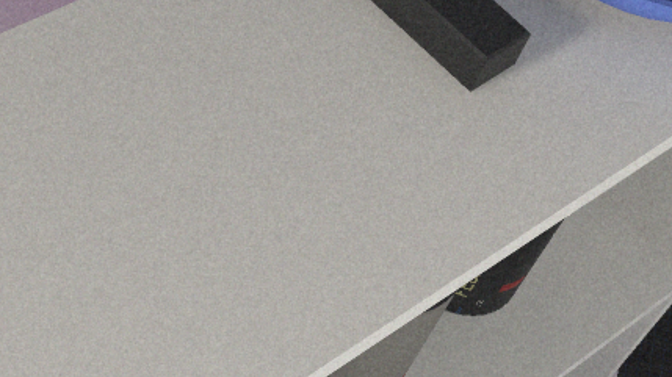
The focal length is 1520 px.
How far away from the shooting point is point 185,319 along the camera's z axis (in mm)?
439

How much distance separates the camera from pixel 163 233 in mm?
456

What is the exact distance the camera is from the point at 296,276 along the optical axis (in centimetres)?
46.0

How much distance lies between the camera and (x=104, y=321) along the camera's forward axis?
0.431m

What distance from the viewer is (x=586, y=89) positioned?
21.46 inches
